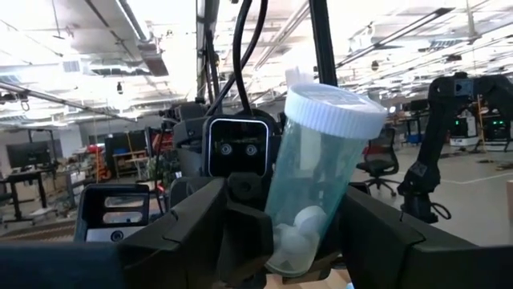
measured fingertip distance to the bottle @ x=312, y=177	3.6 centimeters.
